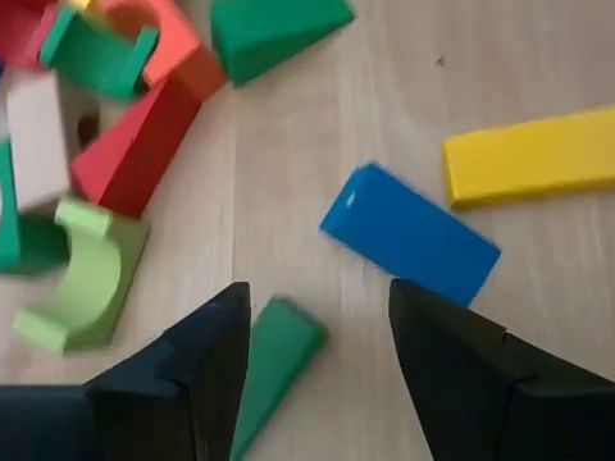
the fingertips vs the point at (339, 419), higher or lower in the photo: higher
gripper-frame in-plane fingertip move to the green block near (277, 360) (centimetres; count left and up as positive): (1.1, -4.2)
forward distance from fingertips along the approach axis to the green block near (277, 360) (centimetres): 3.4
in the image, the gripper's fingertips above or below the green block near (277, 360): above
